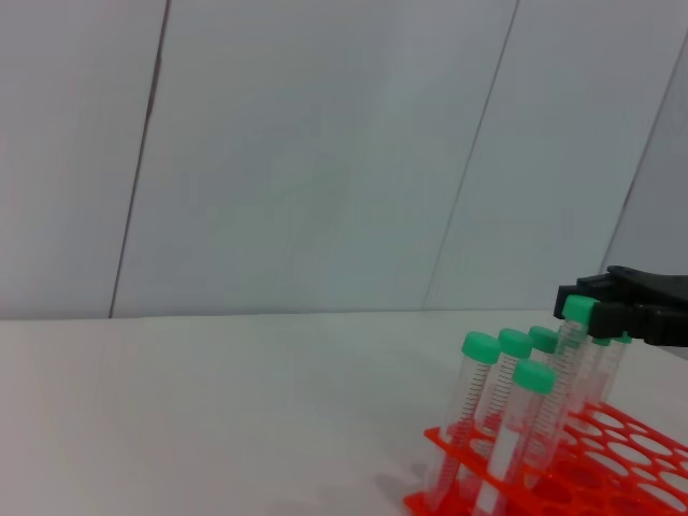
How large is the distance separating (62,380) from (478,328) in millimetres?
502

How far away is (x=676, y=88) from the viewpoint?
3.044ft

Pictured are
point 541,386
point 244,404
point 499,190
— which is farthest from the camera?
point 499,190

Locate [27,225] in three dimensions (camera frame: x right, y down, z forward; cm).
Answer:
(-23.3, -2.7, 49.8)

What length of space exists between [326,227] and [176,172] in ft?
0.566

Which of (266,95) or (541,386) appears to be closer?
(541,386)

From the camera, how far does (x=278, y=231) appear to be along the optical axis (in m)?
0.633

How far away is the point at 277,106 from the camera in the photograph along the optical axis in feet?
1.907

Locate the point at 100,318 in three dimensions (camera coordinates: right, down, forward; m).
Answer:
(-0.200, 0.049, 0.559)

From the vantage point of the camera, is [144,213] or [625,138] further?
[625,138]

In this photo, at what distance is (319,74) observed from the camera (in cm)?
59.4

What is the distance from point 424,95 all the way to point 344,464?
1.300 feet

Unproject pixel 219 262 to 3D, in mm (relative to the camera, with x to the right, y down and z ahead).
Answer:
(-109, 2, 607)

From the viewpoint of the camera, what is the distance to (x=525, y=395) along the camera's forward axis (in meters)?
0.347

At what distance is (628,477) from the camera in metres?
0.399

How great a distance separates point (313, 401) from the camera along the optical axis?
0.510 metres

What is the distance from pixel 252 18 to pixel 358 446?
34.9 cm

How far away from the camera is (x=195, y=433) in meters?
0.425

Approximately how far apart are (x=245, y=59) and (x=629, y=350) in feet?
2.073

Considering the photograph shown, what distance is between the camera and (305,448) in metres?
0.443

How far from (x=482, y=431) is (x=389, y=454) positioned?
9.6cm

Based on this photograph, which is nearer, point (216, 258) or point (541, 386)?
point (541, 386)

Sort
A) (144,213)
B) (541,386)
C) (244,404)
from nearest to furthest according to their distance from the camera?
(541,386)
(244,404)
(144,213)
